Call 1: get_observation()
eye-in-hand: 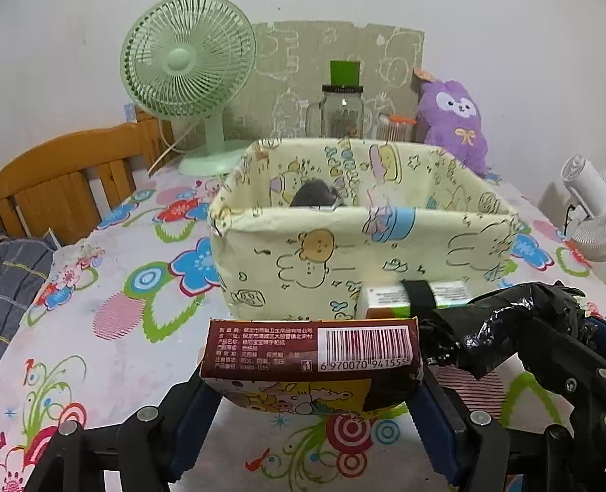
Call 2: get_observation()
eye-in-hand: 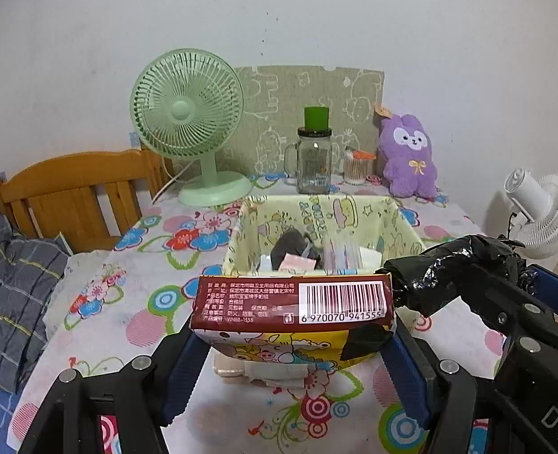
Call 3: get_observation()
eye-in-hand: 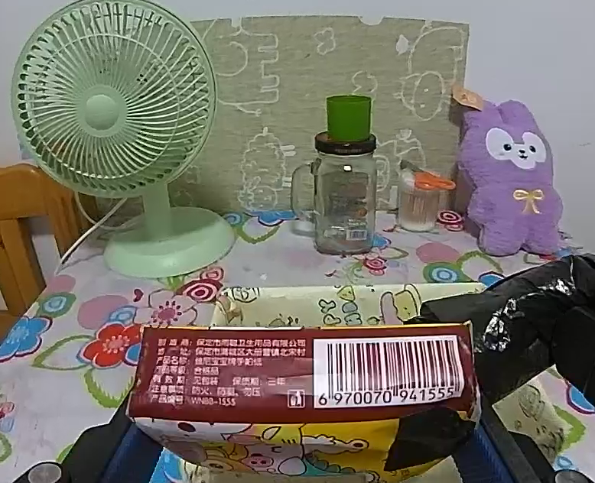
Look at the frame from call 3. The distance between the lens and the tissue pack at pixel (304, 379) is 9.0 cm.
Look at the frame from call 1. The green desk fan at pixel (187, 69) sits 35.3 cm from the camera.
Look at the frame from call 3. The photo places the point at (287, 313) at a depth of 33.2 cm.
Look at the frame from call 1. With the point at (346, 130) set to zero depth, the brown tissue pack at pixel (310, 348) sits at -39.4 cm.
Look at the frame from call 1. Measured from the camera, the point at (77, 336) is 20.4 cm away.
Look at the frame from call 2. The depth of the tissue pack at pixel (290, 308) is 9.0 cm.
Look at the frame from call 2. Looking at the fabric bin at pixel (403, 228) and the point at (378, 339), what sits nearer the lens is the point at (378, 339).
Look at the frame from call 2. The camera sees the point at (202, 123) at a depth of 45.0 cm.
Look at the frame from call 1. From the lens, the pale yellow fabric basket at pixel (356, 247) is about 16.6 cm away.
